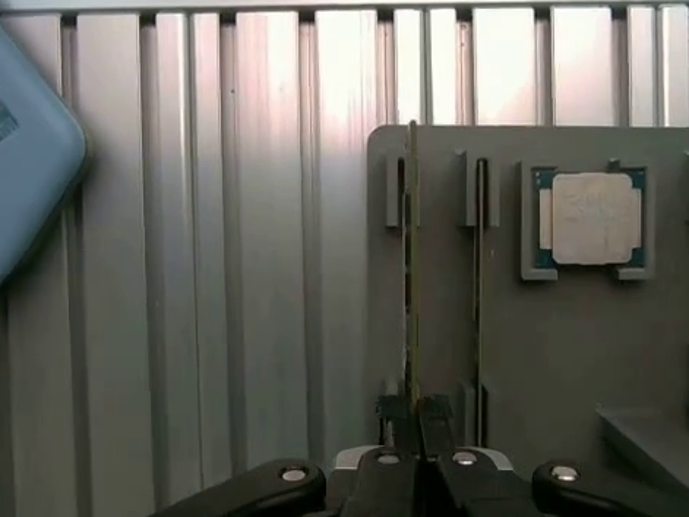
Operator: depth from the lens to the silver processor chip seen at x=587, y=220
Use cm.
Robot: 26.3
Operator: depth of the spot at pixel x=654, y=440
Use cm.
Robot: 24.6
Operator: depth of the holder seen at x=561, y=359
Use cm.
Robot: 28.0
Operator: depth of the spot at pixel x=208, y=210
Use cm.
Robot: 29.3
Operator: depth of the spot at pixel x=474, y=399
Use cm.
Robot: 26.7
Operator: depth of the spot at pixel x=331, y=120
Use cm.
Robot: 28.8
